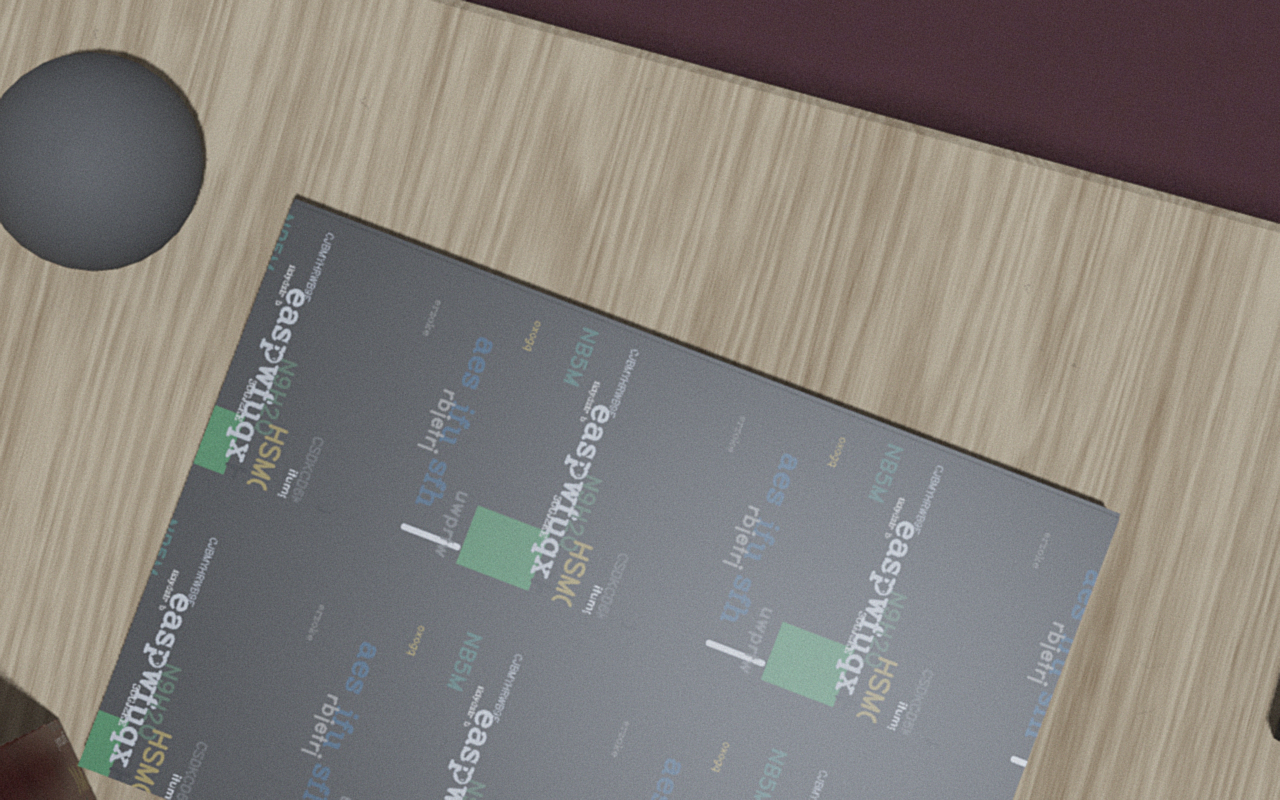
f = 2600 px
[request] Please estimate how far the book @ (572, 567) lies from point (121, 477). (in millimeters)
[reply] 96 millimeters
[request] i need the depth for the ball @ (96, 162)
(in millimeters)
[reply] 490 millimeters
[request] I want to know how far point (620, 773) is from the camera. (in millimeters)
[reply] 516 millimeters
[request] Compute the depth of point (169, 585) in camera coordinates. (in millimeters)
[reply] 516 millimeters
